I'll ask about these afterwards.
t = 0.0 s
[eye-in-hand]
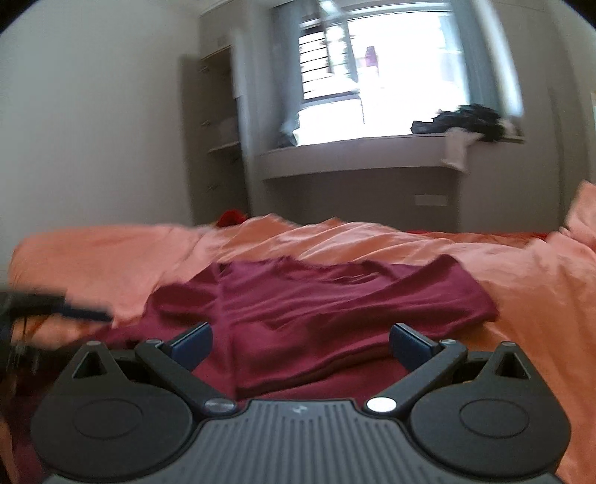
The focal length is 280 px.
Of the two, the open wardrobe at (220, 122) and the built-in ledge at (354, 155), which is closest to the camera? built-in ledge
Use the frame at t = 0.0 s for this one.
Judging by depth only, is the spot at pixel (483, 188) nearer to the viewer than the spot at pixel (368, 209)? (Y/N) Y
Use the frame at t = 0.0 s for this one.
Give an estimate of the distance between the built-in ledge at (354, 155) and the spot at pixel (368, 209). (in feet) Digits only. 2.1
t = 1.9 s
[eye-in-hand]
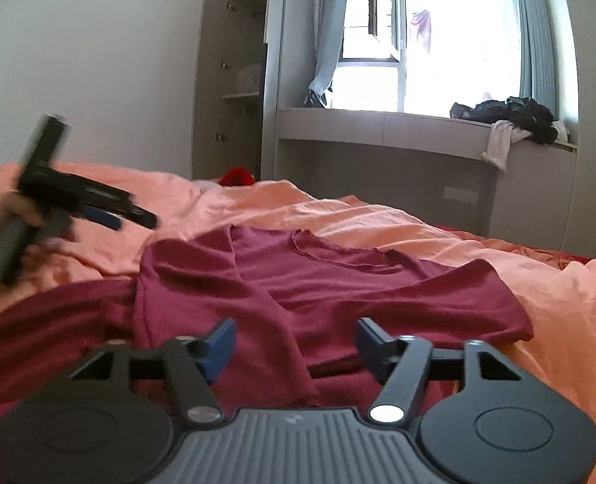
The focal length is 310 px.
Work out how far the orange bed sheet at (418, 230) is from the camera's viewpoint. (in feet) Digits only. 1.9
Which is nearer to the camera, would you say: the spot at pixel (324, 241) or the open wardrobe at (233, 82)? spot at pixel (324, 241)
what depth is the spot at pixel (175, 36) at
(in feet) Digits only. 5.6
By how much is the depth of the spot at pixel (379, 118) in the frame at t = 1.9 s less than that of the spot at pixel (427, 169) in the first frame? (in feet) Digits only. 0.9
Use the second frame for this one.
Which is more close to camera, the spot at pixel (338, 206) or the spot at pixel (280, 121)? spot at pixel (338, 206)
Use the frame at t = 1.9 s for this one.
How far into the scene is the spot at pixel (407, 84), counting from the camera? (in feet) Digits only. 7.1
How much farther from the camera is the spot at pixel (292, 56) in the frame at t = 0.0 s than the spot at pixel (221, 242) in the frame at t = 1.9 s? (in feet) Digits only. 4.9
